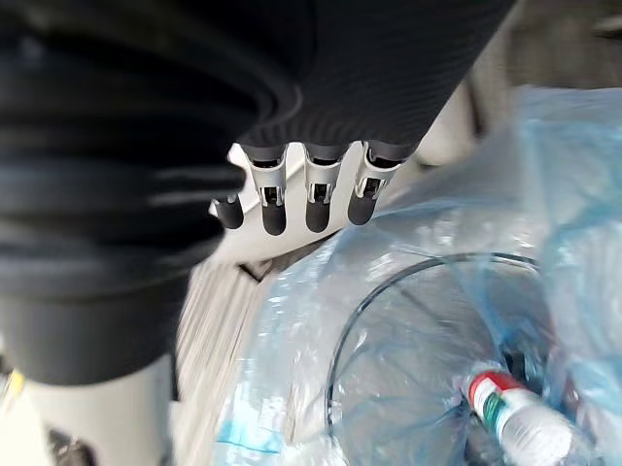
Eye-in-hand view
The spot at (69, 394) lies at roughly 0.070 metres from the camera.
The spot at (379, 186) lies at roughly 0.156 metres from the camera.
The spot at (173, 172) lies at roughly 0.053 metres from the camera.
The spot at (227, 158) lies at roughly 0.062 metres from the camera.
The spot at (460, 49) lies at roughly 0.066 metres from the camera.
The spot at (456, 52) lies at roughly 0.067 metres from the camera.
